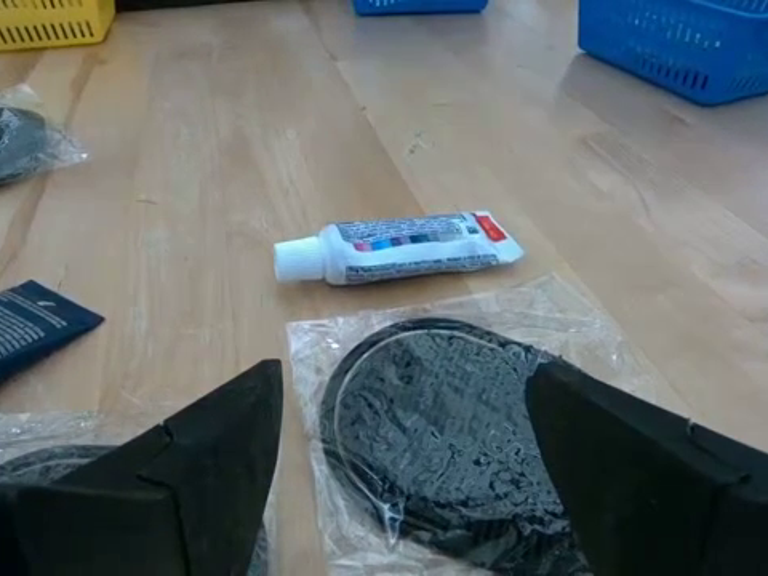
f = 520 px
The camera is 14cm above the work surface.
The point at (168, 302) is 0cm above the work surface.
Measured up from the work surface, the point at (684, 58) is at 3cm.
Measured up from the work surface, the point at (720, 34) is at 5cm.
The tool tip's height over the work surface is 6cm.
